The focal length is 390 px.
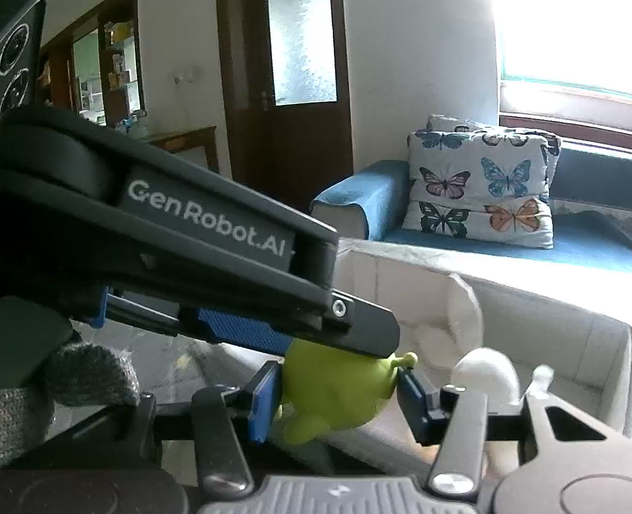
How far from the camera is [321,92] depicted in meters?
2.33

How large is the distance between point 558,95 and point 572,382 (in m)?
2.33

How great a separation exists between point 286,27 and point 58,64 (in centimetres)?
290.0

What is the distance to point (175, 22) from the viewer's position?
87.33 inches

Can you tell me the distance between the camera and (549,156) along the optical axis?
1.38 meters

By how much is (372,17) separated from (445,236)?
4.024 ft

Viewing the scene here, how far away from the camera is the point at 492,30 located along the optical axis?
1480 mm

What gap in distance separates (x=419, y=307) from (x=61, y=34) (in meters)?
4.38

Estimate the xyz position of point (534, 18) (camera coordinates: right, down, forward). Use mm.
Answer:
(1401, -1604, 1882)

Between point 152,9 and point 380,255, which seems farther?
point 152,9

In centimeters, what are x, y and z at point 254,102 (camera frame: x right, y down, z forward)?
(-42.5, -104.9, 245.9)

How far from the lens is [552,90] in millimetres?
1890

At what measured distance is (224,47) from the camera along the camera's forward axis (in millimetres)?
2156

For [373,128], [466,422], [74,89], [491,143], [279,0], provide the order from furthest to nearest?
[74,89]
[279,0]
[373,128]
[491,143]
[466,422]

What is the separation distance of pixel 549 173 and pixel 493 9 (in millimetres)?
854

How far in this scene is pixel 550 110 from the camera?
193.0 cm

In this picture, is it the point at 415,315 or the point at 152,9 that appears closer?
the point at 415,315

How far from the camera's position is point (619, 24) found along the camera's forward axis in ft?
5.19

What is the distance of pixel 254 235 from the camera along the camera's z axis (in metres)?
0.08

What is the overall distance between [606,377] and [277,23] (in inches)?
105.71

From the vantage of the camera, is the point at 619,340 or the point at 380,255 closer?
the point at 619,340

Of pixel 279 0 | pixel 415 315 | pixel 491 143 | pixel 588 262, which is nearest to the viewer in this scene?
pixel 415 315

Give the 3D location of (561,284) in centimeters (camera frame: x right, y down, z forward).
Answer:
(31.1, 3.2, 41.8)
